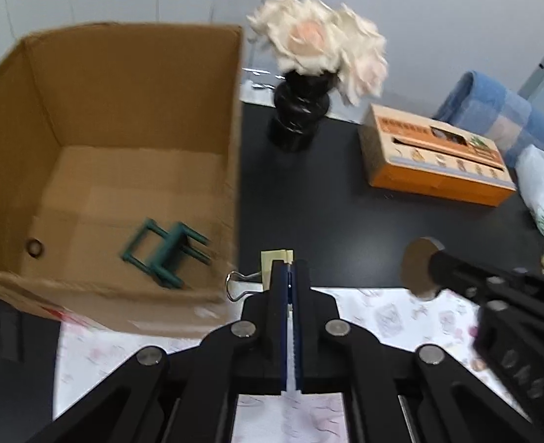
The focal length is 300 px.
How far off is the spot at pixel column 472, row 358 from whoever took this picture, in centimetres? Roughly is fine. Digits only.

36

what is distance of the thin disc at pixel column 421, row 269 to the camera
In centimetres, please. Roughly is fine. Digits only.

16

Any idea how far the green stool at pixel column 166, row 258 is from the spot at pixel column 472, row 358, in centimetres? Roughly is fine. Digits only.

46

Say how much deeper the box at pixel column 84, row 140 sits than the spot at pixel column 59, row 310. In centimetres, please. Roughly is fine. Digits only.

17

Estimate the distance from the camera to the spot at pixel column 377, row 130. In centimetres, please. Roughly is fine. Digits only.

46

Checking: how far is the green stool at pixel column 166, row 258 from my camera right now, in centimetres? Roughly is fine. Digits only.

31

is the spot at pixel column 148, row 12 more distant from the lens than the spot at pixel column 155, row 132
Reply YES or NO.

YES

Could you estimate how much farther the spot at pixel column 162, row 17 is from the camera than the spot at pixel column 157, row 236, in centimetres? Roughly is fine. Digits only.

59

